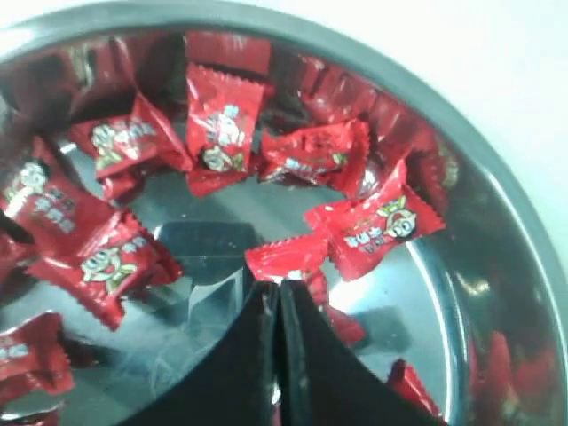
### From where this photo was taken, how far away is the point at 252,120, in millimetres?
Approx. 142 millimetres

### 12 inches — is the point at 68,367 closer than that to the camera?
Yes

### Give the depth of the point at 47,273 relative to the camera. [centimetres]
Approx. 13.3 centimetres

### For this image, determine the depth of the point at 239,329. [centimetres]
Approx. 8.8 centimetres

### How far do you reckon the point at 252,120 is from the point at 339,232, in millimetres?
Approx. 51 millimetres

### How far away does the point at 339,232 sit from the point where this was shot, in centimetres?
Approx. 15.7 centimetres

